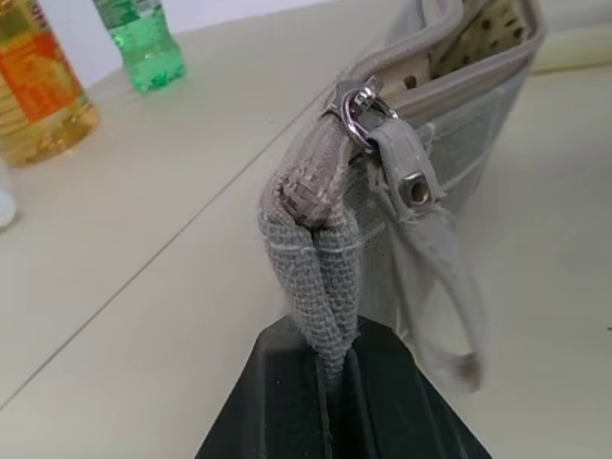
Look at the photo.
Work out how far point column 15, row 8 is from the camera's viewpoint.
46.3 cm
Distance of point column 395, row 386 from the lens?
7.0 cm
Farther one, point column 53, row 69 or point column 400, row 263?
point column 53, row 69
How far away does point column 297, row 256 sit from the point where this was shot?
7.6 cm
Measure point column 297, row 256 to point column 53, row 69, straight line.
48.2 cm
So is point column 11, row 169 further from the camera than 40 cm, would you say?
yes
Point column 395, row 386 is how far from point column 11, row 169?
52.0 cm
